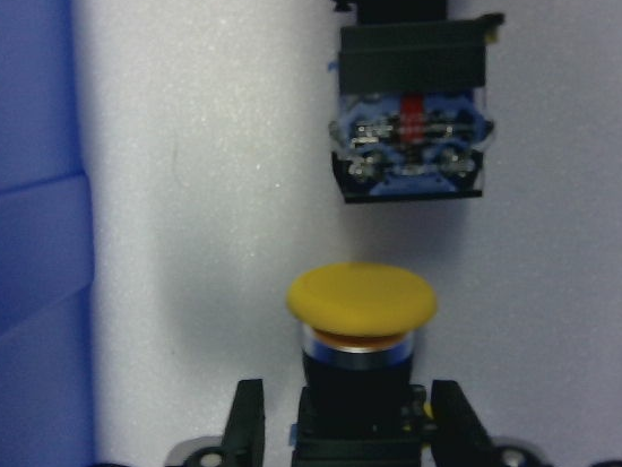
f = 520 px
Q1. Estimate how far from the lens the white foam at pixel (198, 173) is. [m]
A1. 0.151 m

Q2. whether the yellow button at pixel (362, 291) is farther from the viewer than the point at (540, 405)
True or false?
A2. false

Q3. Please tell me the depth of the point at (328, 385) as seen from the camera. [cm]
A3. 13.2 cm

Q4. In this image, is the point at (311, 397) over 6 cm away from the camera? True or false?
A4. true

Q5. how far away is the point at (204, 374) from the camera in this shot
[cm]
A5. 16.4 cm

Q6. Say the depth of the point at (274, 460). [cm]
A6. 17.0 cm

